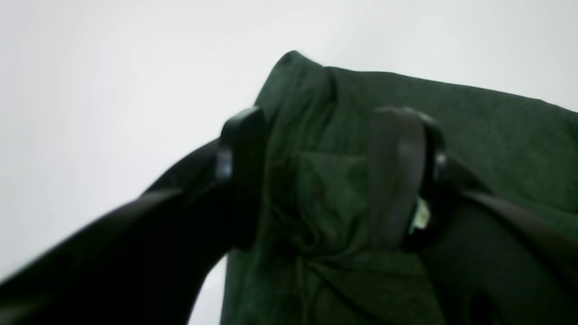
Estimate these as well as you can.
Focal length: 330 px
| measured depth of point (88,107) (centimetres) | 18 |
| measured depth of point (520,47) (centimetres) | 20 |
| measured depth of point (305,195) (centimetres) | 17 |
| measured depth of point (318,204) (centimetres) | 17 |
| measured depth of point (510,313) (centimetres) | 6 |
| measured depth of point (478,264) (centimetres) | 7 |
